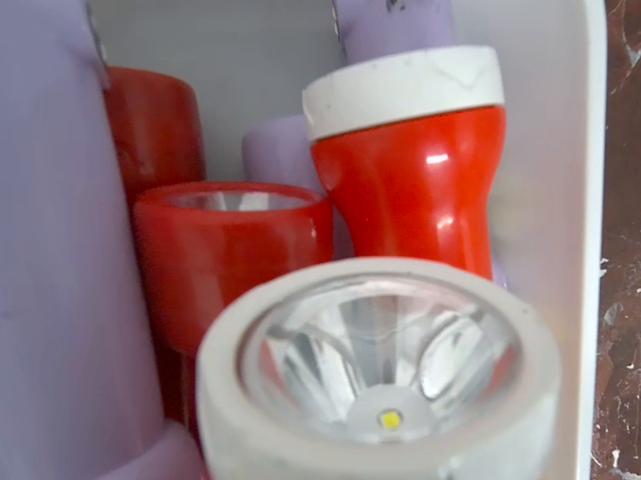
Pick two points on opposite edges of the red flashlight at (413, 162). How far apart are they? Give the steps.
Real size ≈ 4.2 cm
Edge pixels: (314, 162), (498, 162)
Apparent size = 498 - 314 = 184 px
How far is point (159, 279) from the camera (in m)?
0.09
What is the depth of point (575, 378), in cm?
13.6
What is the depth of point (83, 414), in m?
0.08
